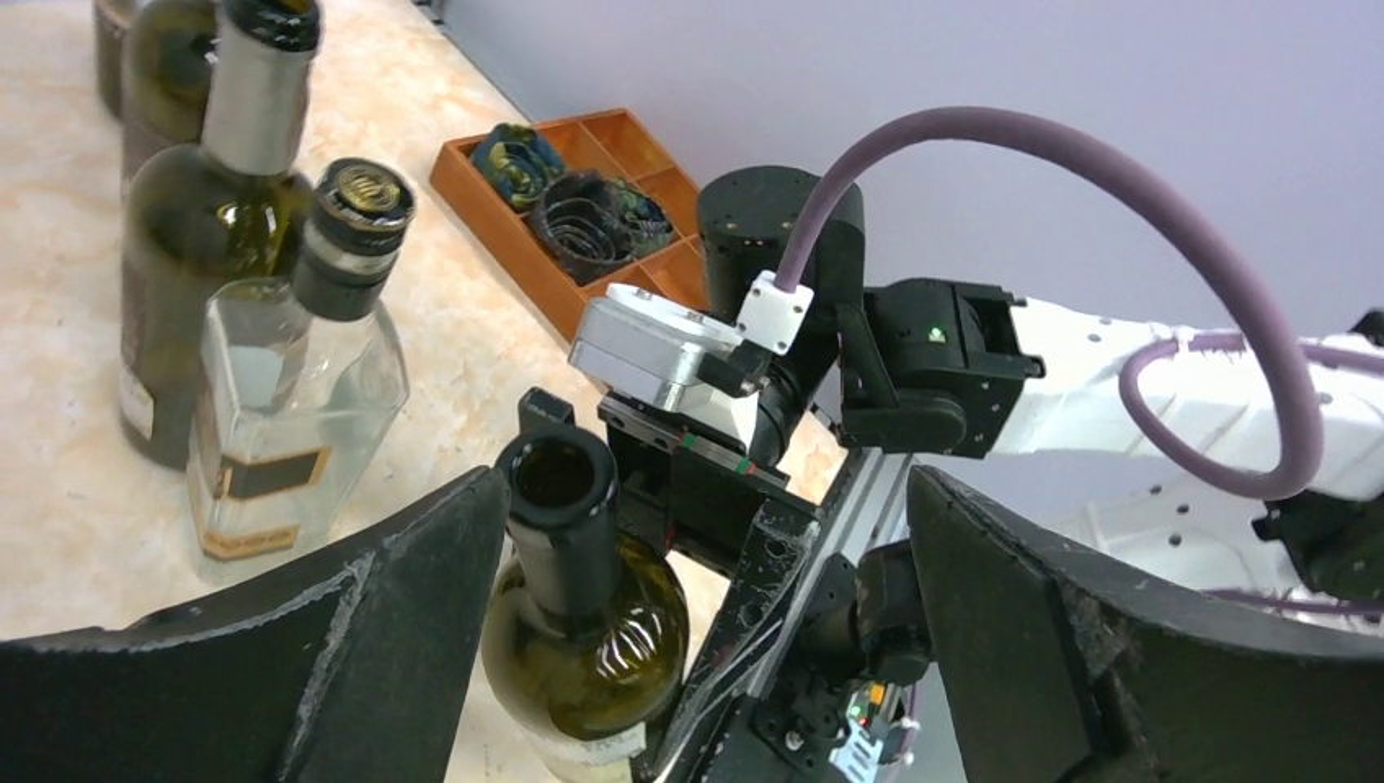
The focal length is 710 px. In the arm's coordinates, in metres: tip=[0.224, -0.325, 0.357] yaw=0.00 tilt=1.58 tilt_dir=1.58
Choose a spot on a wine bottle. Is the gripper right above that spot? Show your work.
Wine bottle: at (583, 637)
Where the gripper would land: below the picture
Error right in the picture ≈ 0.012 m
Error up in the picture ≈ -0.001 m
Picture right, in the arm's axes = (cos(yaw), sin(yaw)) = (cos(0.00), sin(0.00)) = (1.000, 0.000)
Picture up, in the arm's axes = (-sin(yaw), cos(yaw)) = (0.000, 1.000)
Move = error right × picture right + error up × picture up = 0.012 × (1.000, 0.000) + (-0.001) × (0.000, 1.000) = (0.012, -0.001) m
Goal = tip + move = (0.224, -0.325) + (0.012, -0.001) = (0.236, -0.326) m
Length of the move = √(0.012² + (-0.001)²) = 0.012 m
Lined up (within 0.02 m)? 0.012 < 0.02, so yes
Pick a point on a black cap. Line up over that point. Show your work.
Black cap: at (296, 33)
Where the gripper would land: below the picture
Error right in the picture ≈ -0.130 m
Error up in the picture ≈ 0.157 m
Picture right, in the arm's axes = (cos(yaw), sin(yaw)) = (cos(0.00), sin(0.00)) = (1.000, 0.000)
Picture up, in the arm's axes = (-sin(yaw), cos(yaw)) = (0.000, 1.000)
Move = error right × picture right + error up × picture up = -0.130 × (1.000, 0.000) + 0.157 × (0.000, 1.000) = (-0.130, 0.157) m
Goal = tip + move = (0.224, -0.325) + (-0.130, 0.157) = (0.094, -0.168) m
Length of the move = √((-0.130)² + 0.157²) = 0.204 m
Already lined up (within 0.02 m)? 0.204 ≥ 0.02, so no
